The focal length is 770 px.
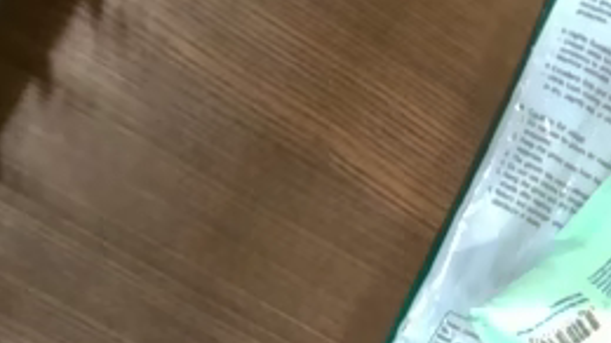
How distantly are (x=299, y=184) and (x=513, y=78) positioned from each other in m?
0.089

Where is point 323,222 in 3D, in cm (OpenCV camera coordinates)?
(0.7, 1.9, 28.9)

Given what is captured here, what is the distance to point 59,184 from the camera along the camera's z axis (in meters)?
0.290

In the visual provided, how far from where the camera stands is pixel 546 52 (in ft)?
0.917

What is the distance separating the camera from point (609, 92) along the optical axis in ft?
0.909

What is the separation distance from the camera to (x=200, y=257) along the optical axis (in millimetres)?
288

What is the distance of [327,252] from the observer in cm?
28.8

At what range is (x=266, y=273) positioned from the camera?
28.8 centimetres

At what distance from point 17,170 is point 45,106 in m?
0.026

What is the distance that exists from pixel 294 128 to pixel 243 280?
61 millimetres

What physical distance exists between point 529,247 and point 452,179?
1.54 inches

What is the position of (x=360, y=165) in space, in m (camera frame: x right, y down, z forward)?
(0.021, -0.002, 0.291)

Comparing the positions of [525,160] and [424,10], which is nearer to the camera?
[525,160]

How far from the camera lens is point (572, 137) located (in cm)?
27.6

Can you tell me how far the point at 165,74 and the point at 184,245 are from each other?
0.065m

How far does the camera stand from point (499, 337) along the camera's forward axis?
24.8 cm

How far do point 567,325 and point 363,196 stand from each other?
88mm

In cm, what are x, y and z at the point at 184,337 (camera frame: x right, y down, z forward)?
(-4.5, 6.2, 28.6)

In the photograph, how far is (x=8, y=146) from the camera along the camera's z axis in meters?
0.291
